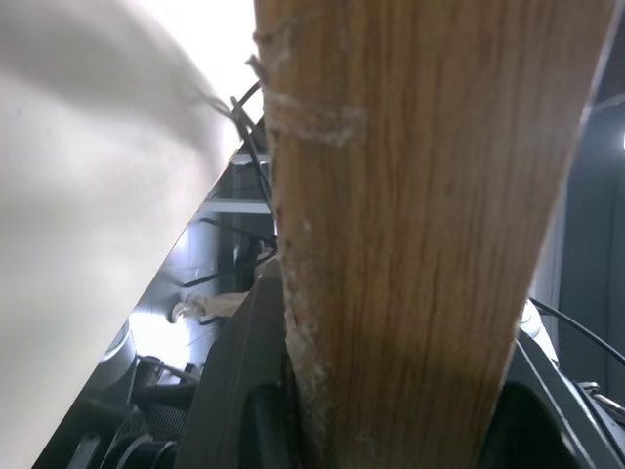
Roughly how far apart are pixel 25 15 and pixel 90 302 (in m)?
0.104

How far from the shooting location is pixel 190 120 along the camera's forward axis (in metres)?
0.239

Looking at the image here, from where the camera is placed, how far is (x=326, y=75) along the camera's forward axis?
0.049 metres

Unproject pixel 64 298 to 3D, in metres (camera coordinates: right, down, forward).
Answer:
(-0.093, 0.024, 0.143)

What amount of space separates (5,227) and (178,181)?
0.119 meters

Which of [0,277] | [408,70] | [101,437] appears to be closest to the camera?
[408,70]

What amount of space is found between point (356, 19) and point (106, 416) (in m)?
0.331

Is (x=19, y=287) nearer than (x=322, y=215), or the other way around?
(x=322, y=215)

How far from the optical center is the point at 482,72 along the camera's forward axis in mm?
48

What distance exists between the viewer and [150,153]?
0.194 m

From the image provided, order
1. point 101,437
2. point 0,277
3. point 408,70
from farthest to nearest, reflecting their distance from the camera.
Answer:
1. point 101,437
2. point 0,277
3. point 408,70

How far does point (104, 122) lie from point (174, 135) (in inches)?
2.56

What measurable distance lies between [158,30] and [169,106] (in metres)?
0.037

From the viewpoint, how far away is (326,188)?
0.179 feet

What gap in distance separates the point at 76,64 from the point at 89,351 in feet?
0.368

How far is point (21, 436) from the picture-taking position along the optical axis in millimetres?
129

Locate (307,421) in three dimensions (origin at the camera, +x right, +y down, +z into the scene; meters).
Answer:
(-0.001, 0.030, 0.062)

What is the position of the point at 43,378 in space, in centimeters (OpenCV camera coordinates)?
(-9.7, 5.1, 13.6)

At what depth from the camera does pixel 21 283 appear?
0.405ft

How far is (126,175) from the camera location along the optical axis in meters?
0.174

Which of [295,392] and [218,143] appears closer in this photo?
[295,392]

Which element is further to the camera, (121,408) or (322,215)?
(121,408)

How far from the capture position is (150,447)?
0.281 meters
